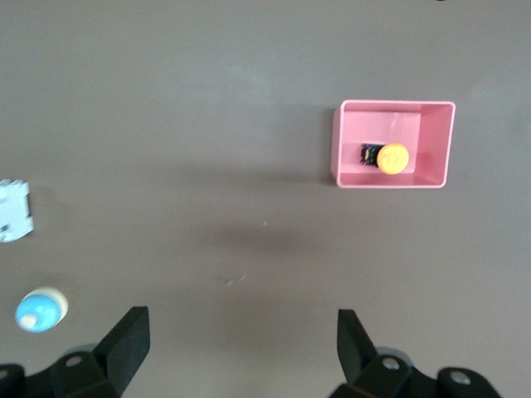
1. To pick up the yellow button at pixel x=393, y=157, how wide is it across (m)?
0.039 metres
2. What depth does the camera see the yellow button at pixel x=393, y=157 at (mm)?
396 millimetres
